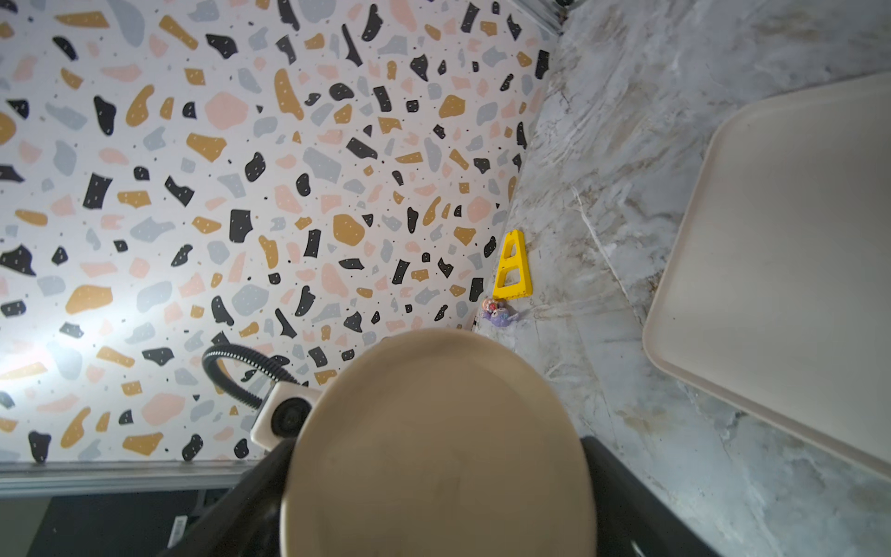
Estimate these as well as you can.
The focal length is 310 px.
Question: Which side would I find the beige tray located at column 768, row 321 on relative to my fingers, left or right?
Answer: Right, no doubt.

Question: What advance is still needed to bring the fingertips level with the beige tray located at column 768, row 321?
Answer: 6.6 inches or so.

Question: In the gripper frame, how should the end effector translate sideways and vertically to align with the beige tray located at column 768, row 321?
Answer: Move the gripper 11.4 inches to the right and 2.7 inches down.

